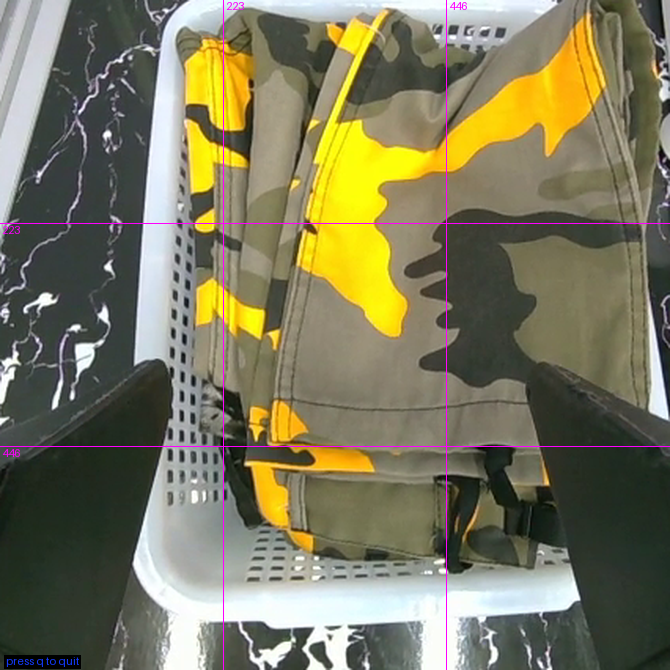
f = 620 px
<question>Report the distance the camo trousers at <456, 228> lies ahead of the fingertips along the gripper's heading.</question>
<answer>16.7 centimeters along the approach axis.</answer>
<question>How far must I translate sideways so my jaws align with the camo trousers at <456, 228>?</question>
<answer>From here, 5.3 centimeters right.</answer>
